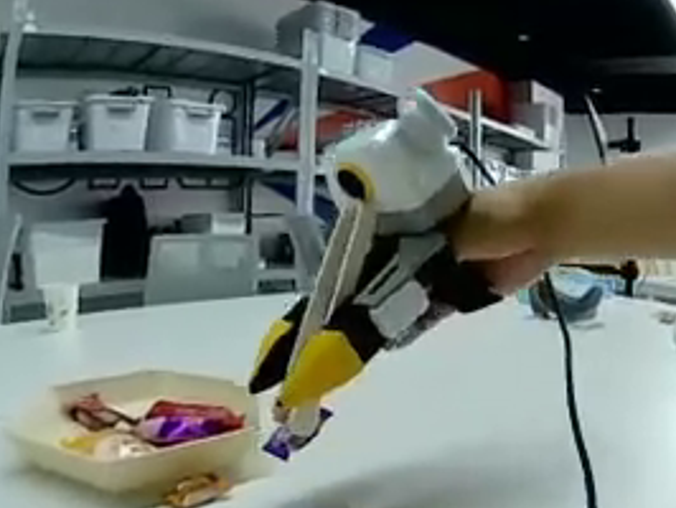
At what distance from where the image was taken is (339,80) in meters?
3.209

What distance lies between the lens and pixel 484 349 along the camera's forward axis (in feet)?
2.628

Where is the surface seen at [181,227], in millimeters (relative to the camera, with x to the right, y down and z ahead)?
(-821, -162, 2781)

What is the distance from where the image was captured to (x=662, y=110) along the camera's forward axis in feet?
15.838

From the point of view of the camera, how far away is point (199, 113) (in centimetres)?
245.2

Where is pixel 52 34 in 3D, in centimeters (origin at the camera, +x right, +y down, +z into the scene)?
(-123.3, -103.9, 200.8)

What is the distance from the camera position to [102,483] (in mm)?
294

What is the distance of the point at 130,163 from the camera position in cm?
218.2

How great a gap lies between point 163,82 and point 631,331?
109.68 inches

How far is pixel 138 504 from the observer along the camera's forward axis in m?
0.295

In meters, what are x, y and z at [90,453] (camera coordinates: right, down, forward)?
(-0.173, 0.130, 0.325)

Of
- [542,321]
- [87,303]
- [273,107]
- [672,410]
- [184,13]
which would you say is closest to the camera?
[672,410]

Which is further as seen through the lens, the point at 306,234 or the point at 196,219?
the point at 196,219

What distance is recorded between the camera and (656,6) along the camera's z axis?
3631 mm

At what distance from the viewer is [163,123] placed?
2.330m

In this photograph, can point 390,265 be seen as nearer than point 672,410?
Yes

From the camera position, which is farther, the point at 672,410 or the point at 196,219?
the point at 196,219

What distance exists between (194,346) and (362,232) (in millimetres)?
520

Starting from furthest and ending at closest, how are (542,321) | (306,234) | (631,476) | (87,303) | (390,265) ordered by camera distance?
(306,234)
(87,303)
(542,321)
(631,476)
(390,265)

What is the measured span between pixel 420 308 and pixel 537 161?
202.30 inches

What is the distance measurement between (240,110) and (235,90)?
0.476 ft

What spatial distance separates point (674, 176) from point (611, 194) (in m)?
0.045

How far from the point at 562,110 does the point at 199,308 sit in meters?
5.043
